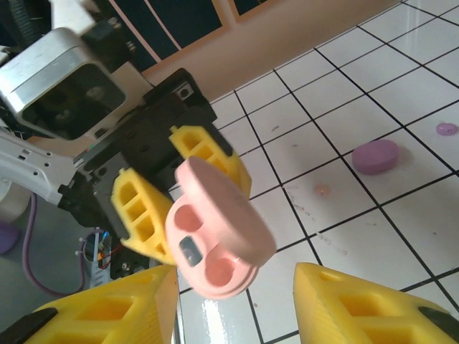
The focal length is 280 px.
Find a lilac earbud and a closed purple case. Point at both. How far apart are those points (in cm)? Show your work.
Lilac earbud: pixel (446, 129), depth ≈ 37.7 cm
Closed purple case: pixel (376, 156), depth ≈ 38.1 cm
Difference in the image plane ≈ 9.9 cm
Depth difference = 38.1 - 37.7 = 0.4 cm
Straight-line distance = √(difference in the image plane² + depth difference²) = √(9.9² + 0.4²) = 9.9 cm
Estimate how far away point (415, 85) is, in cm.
45.5
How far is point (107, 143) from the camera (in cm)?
17.4
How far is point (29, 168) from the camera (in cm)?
37.4
